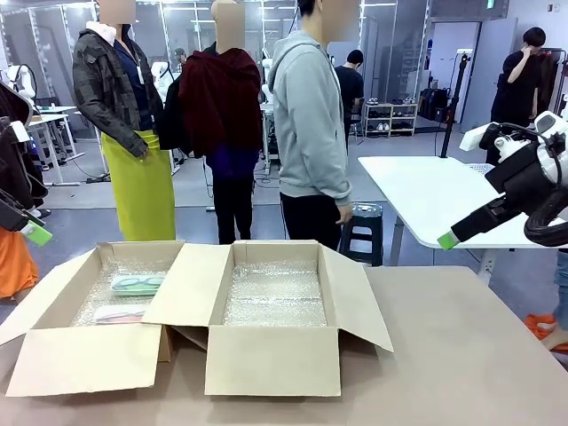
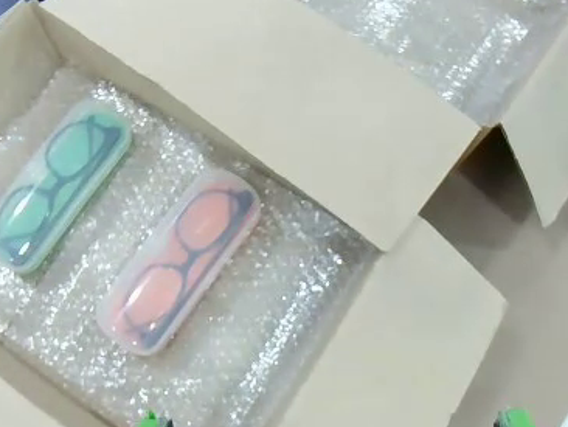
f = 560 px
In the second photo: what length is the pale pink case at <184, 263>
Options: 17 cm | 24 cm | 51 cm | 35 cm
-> 17 cm
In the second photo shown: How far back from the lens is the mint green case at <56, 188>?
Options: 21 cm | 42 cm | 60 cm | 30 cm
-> 42 cm
